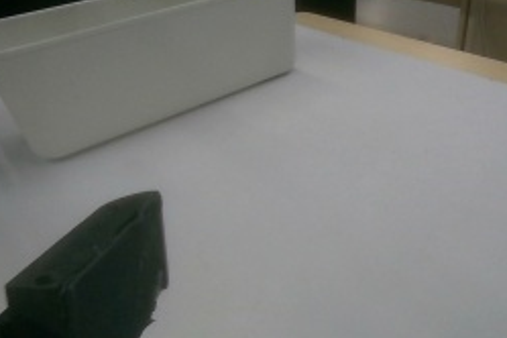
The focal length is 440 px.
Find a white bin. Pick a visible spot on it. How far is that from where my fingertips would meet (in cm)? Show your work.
Where the fingertips would meet: at (340, 208), depth ≈ 11.2 cm
White bin: at (100, 66), depth ≈ 34.1 cm
Forward = object depth - fingertip depth = 34.1 - 11.2 = 22.9 cm
Right of the fingertips ≈ -16.7 cm
Down from the fingertips ≈ -9.7 cm
Total distance = √(forward² + right² + down²) = √(22.9² + (-16.7)² + (-9.7)²) = 30.0 cm
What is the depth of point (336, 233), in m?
0.273
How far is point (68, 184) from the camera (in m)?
0.332
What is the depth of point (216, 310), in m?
0.232
